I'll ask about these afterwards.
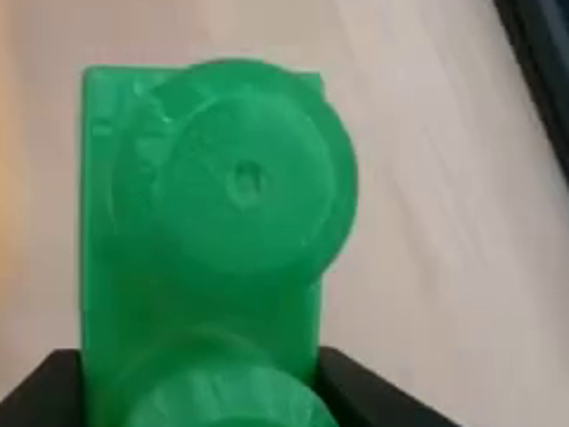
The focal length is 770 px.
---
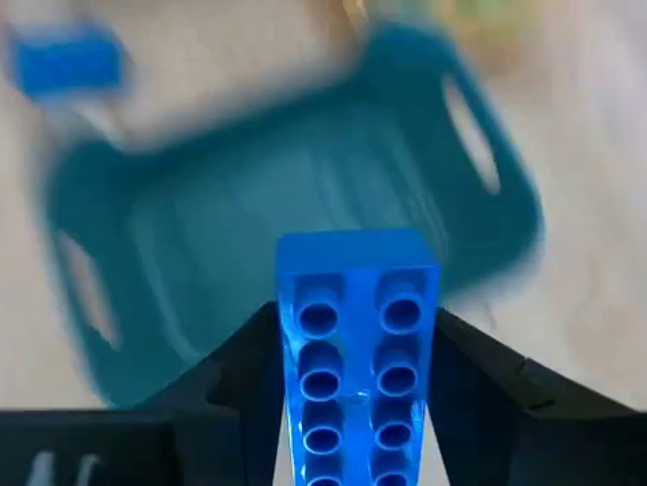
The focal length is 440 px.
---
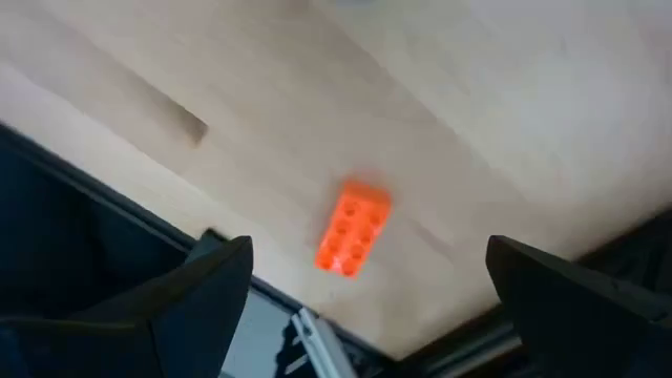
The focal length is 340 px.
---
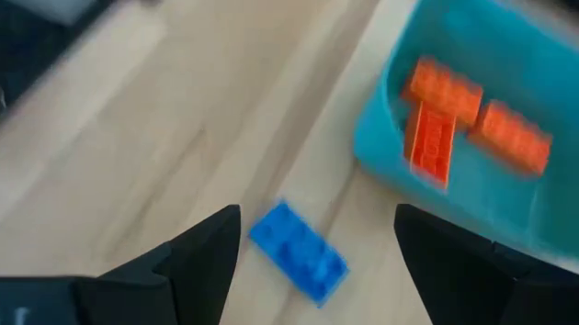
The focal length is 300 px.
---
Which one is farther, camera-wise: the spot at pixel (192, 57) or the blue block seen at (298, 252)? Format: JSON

{"value": "spot at pixel (192, 57)"}

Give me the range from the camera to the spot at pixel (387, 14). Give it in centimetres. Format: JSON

{"value_cm": 28.9}

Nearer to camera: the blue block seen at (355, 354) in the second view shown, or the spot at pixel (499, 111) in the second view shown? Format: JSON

{"value": "blue block seen at (355, 354) in the second view shown"}

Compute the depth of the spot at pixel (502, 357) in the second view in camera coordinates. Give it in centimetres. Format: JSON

{"value_cm": 7.5}

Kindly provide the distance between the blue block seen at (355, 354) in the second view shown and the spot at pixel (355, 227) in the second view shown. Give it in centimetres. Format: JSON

{"value_cm": 18.1}

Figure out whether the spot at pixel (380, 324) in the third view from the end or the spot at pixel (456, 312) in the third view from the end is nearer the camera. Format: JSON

{"value": "spot at pixel (380, 324) in the third view from the end"}

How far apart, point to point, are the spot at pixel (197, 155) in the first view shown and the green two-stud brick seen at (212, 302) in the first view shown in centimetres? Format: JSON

{"value_cm": 1.7}

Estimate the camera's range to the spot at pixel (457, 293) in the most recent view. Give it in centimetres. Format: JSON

{"value_cm": 7.2}

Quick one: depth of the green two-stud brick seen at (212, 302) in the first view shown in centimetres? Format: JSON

{"value_cm": 8.6}

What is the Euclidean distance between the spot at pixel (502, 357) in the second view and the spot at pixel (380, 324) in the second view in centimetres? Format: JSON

{"value_cm": 2.1}

